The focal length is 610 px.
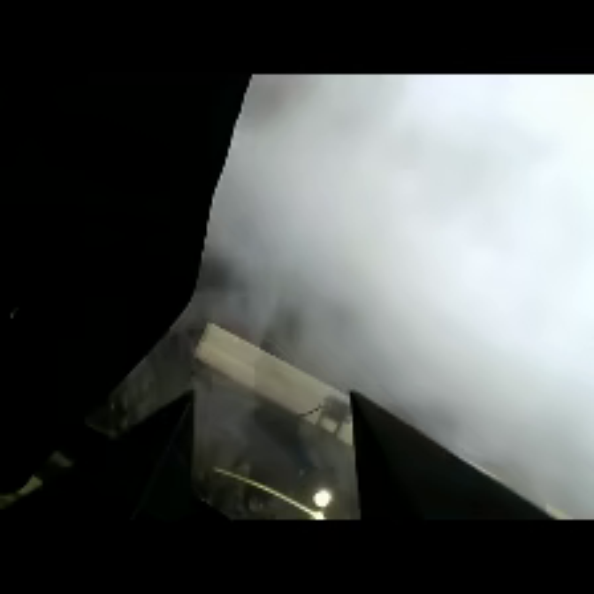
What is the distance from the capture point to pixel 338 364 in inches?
15.44

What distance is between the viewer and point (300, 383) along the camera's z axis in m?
0.403

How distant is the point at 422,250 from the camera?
1.181 feet

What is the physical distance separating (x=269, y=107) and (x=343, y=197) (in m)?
0.076

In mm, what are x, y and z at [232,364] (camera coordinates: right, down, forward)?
(-18, 24, 420)

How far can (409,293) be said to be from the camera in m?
0.367

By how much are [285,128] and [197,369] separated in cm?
17.3

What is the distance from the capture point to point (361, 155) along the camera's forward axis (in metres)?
0.367

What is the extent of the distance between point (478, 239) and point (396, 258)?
48 mm

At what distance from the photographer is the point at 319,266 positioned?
0.389m

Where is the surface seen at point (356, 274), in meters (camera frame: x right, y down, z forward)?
(0.062, -0.035, 0.380)

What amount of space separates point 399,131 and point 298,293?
116mm

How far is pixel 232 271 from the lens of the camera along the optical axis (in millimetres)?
416

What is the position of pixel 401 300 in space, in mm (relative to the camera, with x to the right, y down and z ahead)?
(88, -18, 370)

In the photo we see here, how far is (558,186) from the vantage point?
324 millimetres

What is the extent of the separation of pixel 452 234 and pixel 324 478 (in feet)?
0.574

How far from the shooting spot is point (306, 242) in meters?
0.391

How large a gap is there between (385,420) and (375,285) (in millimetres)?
237
